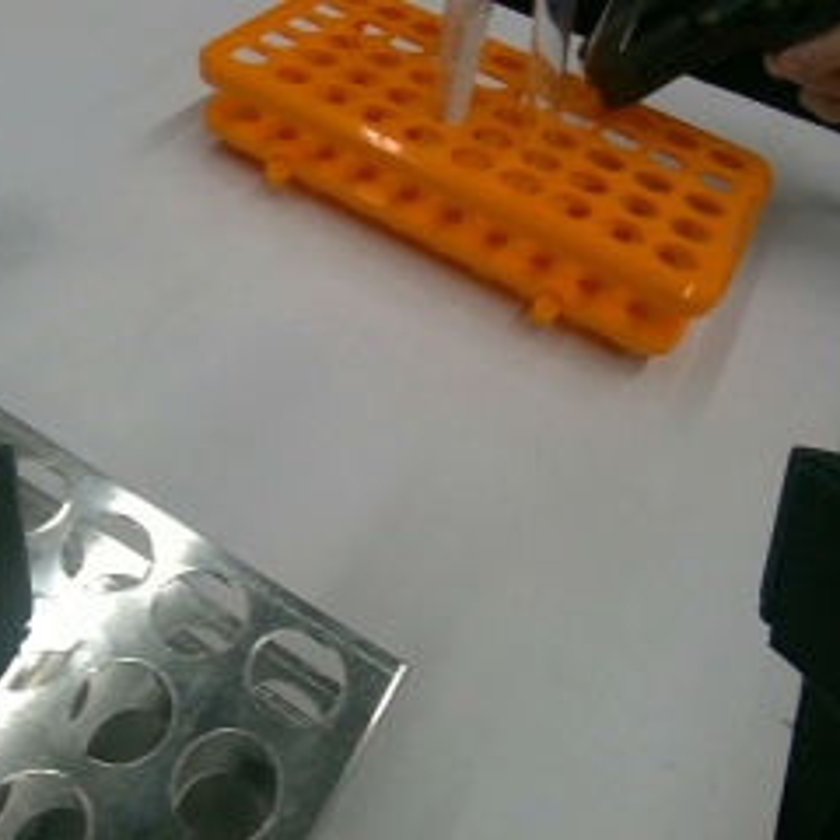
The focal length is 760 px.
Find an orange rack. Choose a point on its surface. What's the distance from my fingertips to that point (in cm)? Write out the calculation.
Where the fingertips would meet: pixel (394, 463), depth ≈ 11.2 cm
Orange rack: pixel (589, 204), depth ≈ 30.2 cm
Ahead = object depth - fingertip depth = 30.2 - 11.2 = 19.0 cm
Right of the fingertips ≈ 9.6 cm
Down from the fingertips ≈ -9.2 cm
Straight-line distance = √(ahead² + right² + down²) = √(19.0² + 9.6² + (-9.2)²) = 23.2 cm
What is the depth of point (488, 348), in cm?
31.4
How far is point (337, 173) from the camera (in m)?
0.340
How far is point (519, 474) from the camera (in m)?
0.277
